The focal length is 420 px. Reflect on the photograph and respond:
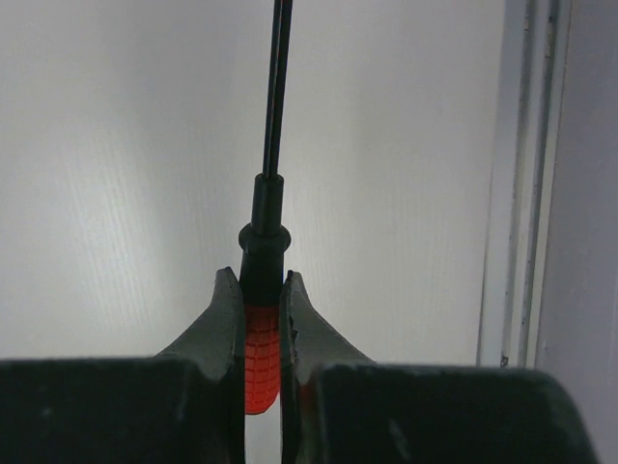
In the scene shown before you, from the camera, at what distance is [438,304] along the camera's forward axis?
39.3 cm

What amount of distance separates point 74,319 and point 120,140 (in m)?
0.162

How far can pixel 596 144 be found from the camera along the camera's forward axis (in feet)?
1.110

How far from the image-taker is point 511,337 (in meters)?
0.417

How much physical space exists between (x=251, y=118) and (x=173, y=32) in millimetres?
82

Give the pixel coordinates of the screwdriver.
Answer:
(261,358)

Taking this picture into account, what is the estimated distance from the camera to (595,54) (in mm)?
327

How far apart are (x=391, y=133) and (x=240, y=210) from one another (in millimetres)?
135

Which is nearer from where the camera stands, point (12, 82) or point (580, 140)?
point (12, 82)

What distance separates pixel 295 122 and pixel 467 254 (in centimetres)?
19.2

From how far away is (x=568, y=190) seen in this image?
0.369 m

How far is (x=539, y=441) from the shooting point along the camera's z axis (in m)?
0.033

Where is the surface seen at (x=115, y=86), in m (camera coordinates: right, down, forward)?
(-0.143, -0.108, 0.296)

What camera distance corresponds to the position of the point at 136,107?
302 mm

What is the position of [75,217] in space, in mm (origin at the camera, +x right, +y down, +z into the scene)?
(-188, -12, 319)

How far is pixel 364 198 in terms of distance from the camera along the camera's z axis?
351 millimetres

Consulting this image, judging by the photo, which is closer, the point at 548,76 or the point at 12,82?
the point at 12,82
